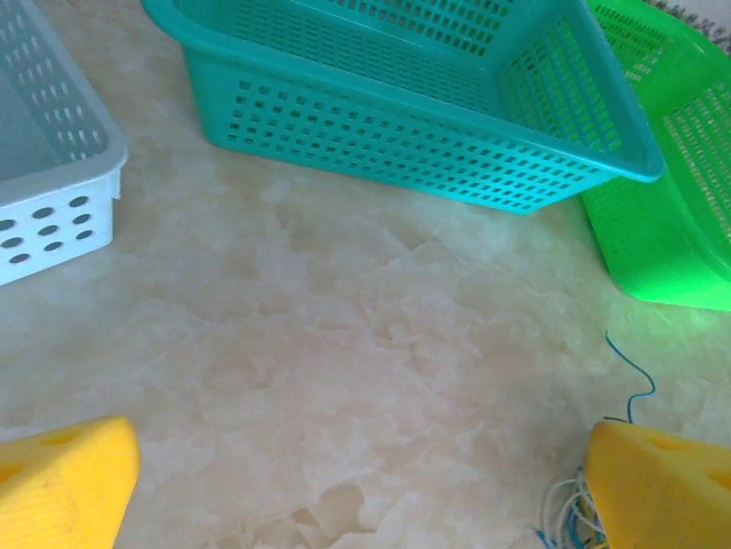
The green basket @ [664, 233] lands on which side, left or right, if the image is flipped top-to-bottom? Right.
If the gripper is at the image centre, which way, right or left, must it move in the image to get away from the green basket @ [664, 233]? Left.
